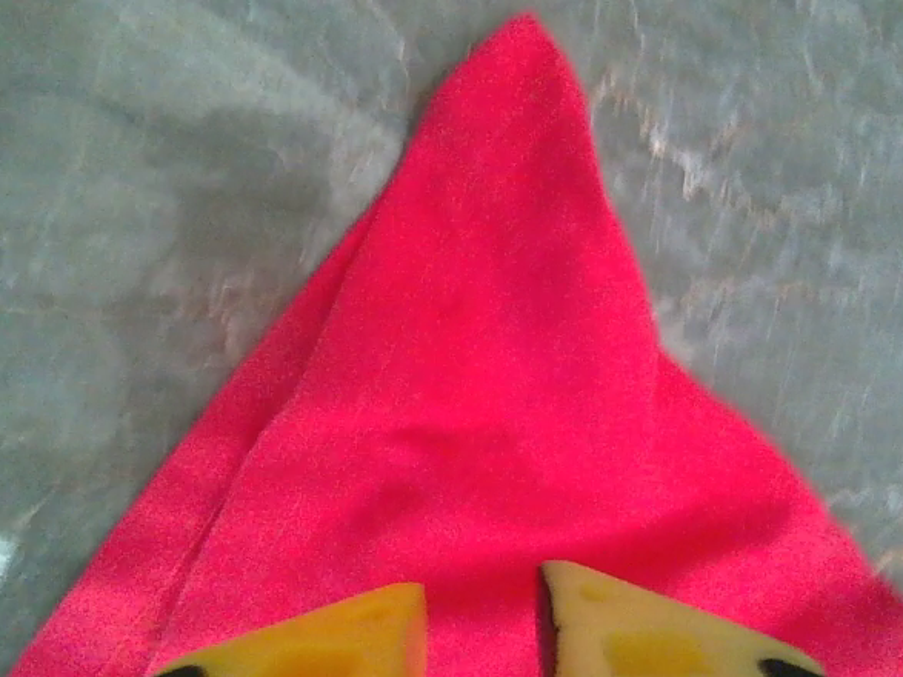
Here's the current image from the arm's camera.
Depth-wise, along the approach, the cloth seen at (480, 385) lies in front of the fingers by 5 cm.
